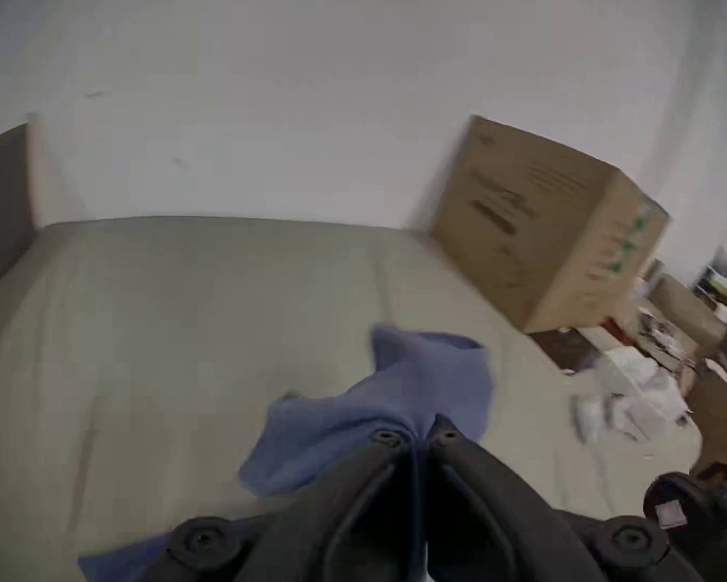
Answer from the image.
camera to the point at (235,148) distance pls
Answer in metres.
It's about 0.792 meters away.
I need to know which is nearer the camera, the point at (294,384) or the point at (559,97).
The point at (294,384) sits closer.
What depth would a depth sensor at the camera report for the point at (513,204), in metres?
Around 0.755 meters.
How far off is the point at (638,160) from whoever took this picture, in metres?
About 1.191 meters.
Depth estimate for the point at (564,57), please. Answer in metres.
The point at (564,57) sits about 0.771 meters away.
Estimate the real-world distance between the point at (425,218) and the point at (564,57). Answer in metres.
I'd say 0.921 meters.
